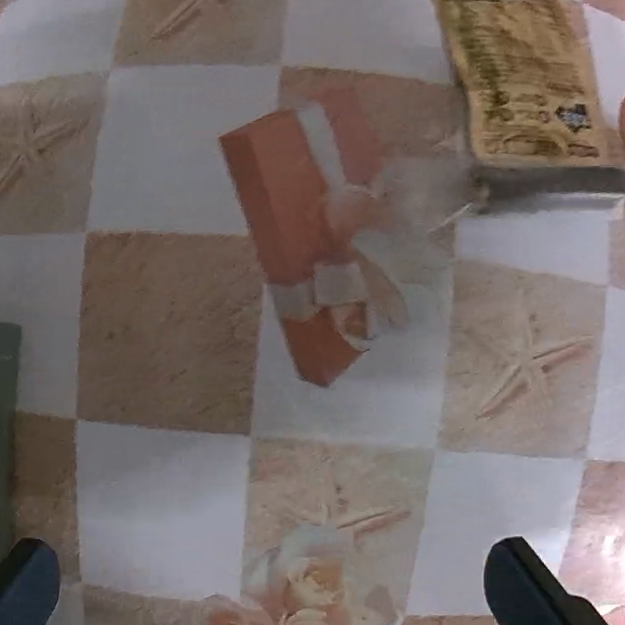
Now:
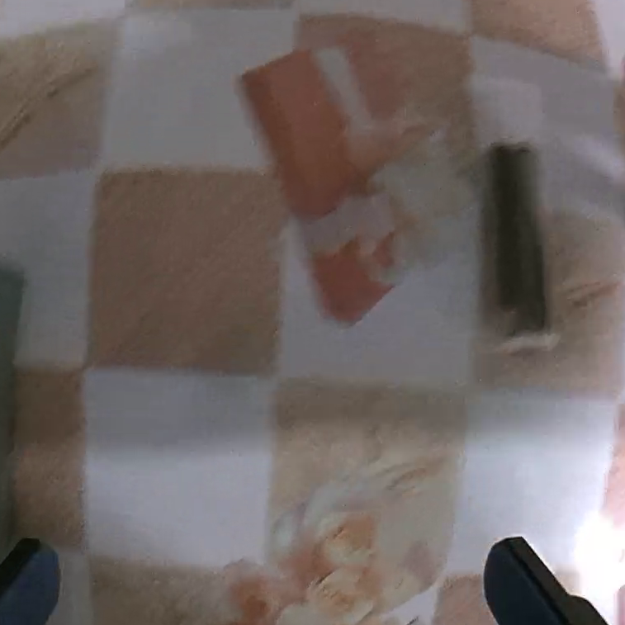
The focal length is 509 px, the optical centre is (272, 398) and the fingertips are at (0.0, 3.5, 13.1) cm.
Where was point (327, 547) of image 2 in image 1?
[296, 587]
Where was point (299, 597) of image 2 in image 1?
out of view
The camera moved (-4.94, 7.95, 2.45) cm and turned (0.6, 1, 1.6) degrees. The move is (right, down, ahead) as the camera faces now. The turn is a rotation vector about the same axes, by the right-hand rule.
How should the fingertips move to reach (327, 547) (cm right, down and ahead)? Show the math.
In image 1: (296, 587)
Lens distortion: too large to triangulate
Depth by eye ≈ 20.5 cm
Right of the camera ≈ 2.3 cm
Down from the camera ≈ 6.2 cm
From the fingertips = (right, down, depth) - fingertips = (2.3, 6.2, 20.5) - (0.0, 3.5, 13.1) = (2.3, 2.7, 7.4) cm
If I closed now, would that point be between the fingertips? no
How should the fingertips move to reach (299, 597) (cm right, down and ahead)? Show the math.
In image 1: out of view, so can't triangulate
Depth by eye ≈ 20.7 cm
Right of the camera ≈ 1.2 cm
Down from the camera ≈ 8.6 cm
From the fingertips = (right, down, depth) - fingertips = (1.2, 8.6, 20.7) - (0.0, 3.5, 13.1) = (1.2, 5.1, 7.6) cm
If I closed now, would that point be between the fingertips? no
